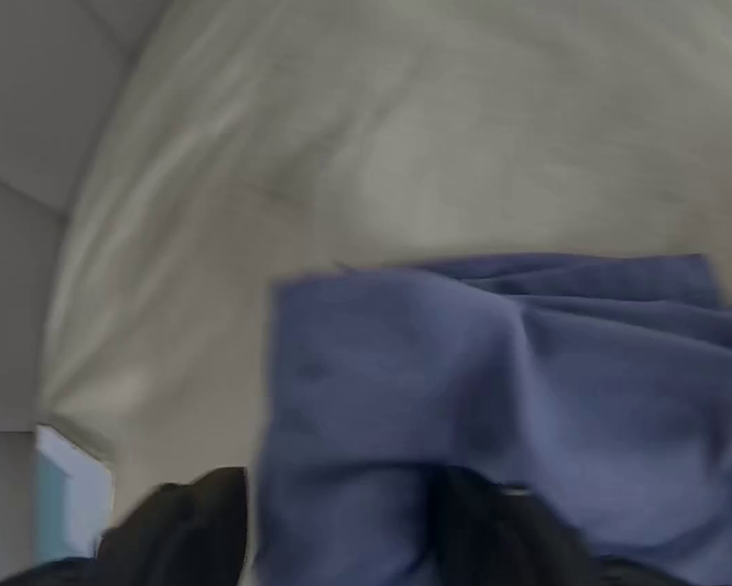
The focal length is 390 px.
> In the actual world, the point at (62, 97) is how far from the point at (62, 203) in m?
0.080 metres
> What is the Euclidean distance between the point at (389, 233) and the point at (240, 279) in m?
0.075 metres
> i need the depth for the point at (240, 279)
In m, please.
0.184 metres
> So how far away from us is the point at (455, 217) in this picture in m?
0.168 metres
> Find which of the point at (389, 233) and the point at (62, 97) lies farther from the camera.
the point at (62, 97)
> What's the distance to the point at (400, 69) from the camera position in m?
0.198 metres
> How far would I have to move to get from the point at (323, 235) to the point at (455, 217) in a straight line in m?
0.061 metres
